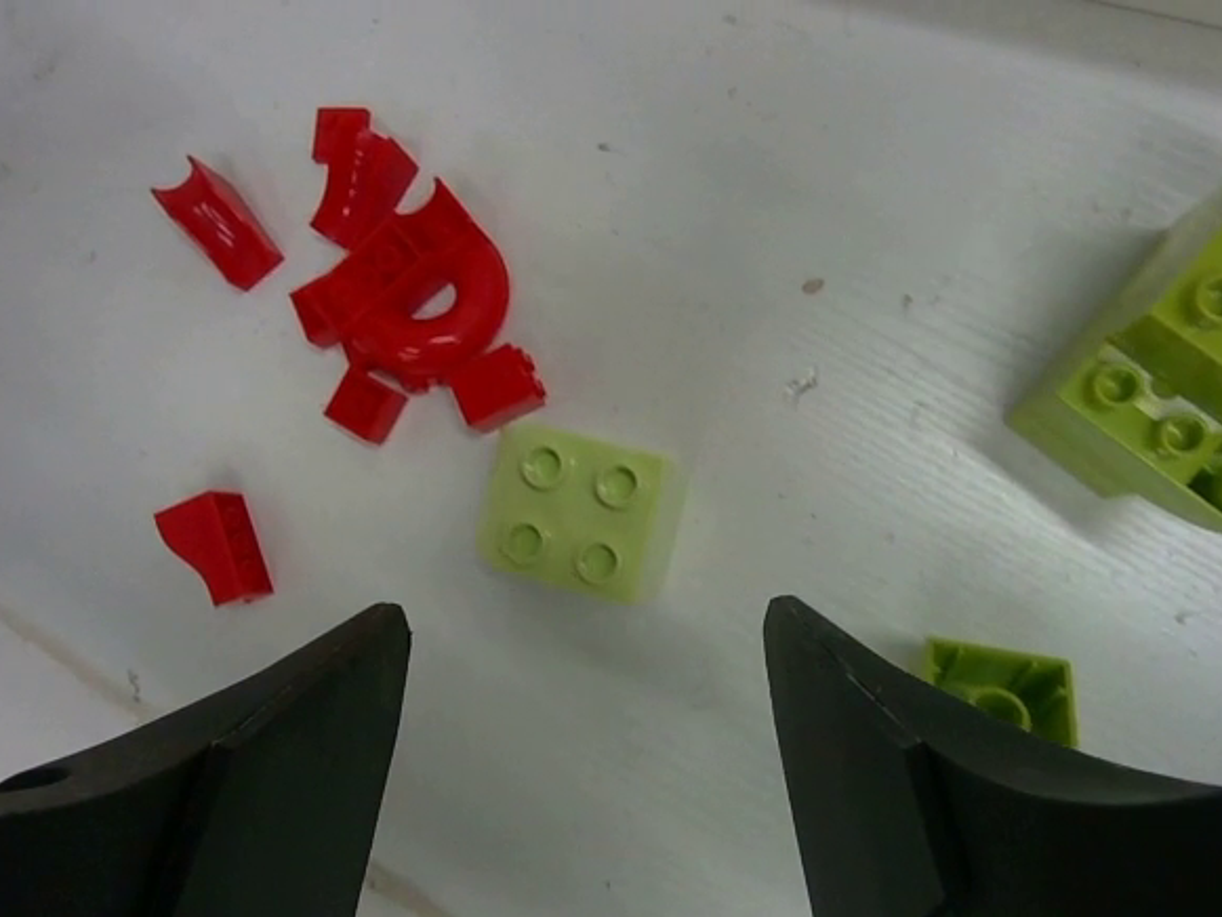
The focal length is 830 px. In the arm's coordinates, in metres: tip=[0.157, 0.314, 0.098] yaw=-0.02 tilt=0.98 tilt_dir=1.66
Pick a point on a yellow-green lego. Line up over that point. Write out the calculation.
Yellow-green lego: at (583, 510)
Going straight down, the gripper lands at: (644, 608)
Gap right in the image: about -0.004 m
Gap up in the image: about 0.022 m
Image right, in the arm's axes = (cos(yaw), sin(yaw)) = (cos(-0.02), sin(-0.02)) = (1.000, -0.020)
Image up, in the arm's axes = (-sin(yaw), cos(yaw)) = (0.020, 1.000)
Move = gap right * image right + gap up * image up = -0.004 * (1.000, -0.020) + 0.022 * (0.020, 1.000) = (-0.004, 0.022) m
New position = tip + move = (0.157, 0.314) + (-0.004, 0.022) = (0.153, 0.336) m
Length of the move = sqrt((-0.004)^2 + 0.022^2) = 0.022 m
Lined up already (within 0.02 m)? 0.022 >= 0.02, so no
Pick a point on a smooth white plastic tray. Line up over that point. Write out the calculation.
Smooth white plastic tray: at (962, 162)
Going straight down, the gripper lands at: (644, 608)
Gap right in the image: about 0.087 m
Gap up in the image: about 0.115 m
Image right, in the arm's axes = (cos(yaw), sin(yaw)) = (cos(-0.02), sin(-0.02)) = (1.000, -0.020)
Image up, in the arm's axes = (-sin(yaw), cos(yaw)) = (0.020, 1.000)
Move = gap right * image right + gap up * image up = 0.087 * (1.000, -0.020) + 0.115 * (0.020, 1.000) = (0.089, 0.113) m
New position = tip + move = (0.157, 0.314) + (0.089, 0.113) = (0.246, 0.427) m
Length of the move = sqrt(0.089^2 + 0.113^2) = 0.144 m
Lined up already (within 0.02 m)? 0.144 >= 0.02, so no
